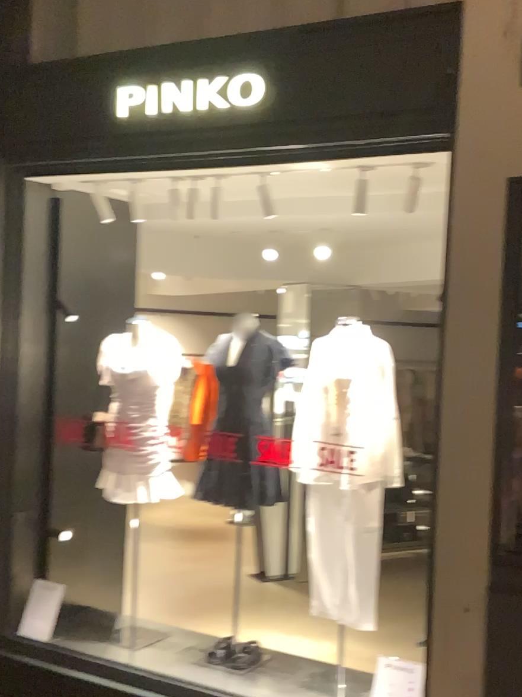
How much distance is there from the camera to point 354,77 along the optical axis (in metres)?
3.89

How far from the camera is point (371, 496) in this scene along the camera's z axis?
14.6 ft

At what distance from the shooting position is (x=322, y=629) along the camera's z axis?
4.77 metres

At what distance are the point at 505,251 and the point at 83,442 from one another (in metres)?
2.52

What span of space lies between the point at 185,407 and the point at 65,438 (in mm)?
681

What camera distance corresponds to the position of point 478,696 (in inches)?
139

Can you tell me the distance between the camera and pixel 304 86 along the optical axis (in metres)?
4.02

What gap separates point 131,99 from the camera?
4.48 meters

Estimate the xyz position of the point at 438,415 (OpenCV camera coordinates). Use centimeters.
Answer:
(69, 26, 365)

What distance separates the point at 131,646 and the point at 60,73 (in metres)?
2.94

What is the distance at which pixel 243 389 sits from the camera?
4.74 m

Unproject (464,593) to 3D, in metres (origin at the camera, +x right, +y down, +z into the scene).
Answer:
(0.78, 0.94, 3.60)

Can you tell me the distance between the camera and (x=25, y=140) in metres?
4.91

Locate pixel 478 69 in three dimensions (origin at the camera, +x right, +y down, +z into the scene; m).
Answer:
(0.83, -1.07, 3.60)

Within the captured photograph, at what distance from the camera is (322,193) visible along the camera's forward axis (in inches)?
189
